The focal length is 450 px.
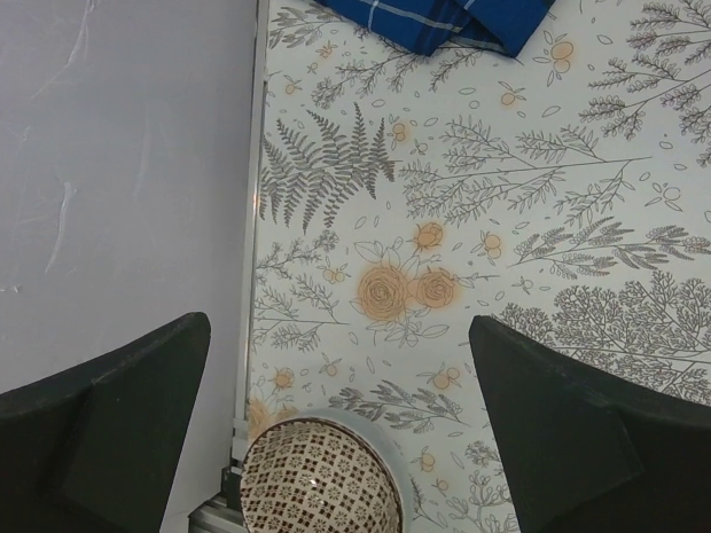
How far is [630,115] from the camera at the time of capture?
0.918 ft

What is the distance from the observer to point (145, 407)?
0.332ft

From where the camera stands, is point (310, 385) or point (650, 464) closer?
point (650, 464)

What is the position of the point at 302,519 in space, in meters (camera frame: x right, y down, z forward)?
(-0.035, 0.169, 0.295)

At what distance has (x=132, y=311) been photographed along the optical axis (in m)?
0.336

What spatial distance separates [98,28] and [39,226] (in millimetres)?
138

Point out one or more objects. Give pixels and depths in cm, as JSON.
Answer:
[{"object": "blue plaid cloth", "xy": [444, 14], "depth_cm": 30.9}, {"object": "brown-and-white checked bowl", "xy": [318, 484], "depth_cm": 29.4}, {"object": "grey side wall", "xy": [100, 163], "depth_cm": 30.2}]

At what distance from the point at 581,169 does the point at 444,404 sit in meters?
0.185

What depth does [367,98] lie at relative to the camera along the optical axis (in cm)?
35.0

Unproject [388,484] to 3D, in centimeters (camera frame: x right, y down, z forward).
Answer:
(2.0, 13.3, 27.4)

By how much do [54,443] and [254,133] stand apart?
0.385 m

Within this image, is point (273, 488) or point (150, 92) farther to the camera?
point (150, 92)

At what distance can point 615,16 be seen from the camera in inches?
11.11

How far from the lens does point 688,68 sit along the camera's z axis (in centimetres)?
26.8

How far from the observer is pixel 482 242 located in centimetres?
31.6

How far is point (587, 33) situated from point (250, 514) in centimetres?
39.0

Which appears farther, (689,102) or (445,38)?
(445,38)

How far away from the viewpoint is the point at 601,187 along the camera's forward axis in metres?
0.286
